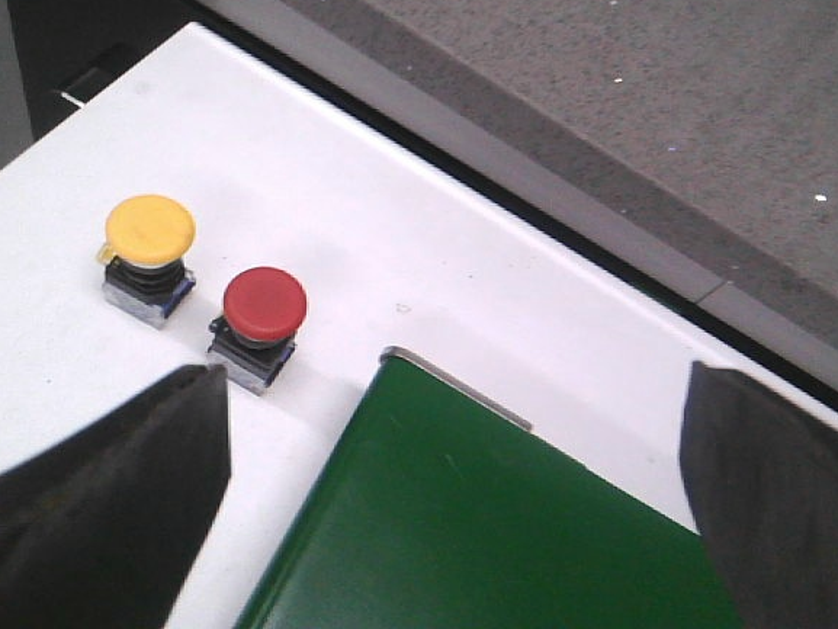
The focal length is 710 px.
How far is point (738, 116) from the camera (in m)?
0.515
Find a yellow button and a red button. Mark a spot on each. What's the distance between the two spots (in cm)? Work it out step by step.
Yellow button: pixel (148, 228), depth ≈ 33.4 cm
Red button: pixel (265, 301), depth ≈ 33.4 cm
Offset across the image ≈ 6.4 cm
Depth offset = 33.4 - 33.4 = 0.0 cm
Total distance = √(offset across the image² + depth offset²) = √(6.4² + 0.0²) = 6.4 cm
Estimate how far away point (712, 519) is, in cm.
9.8
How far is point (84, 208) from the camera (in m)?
0.408
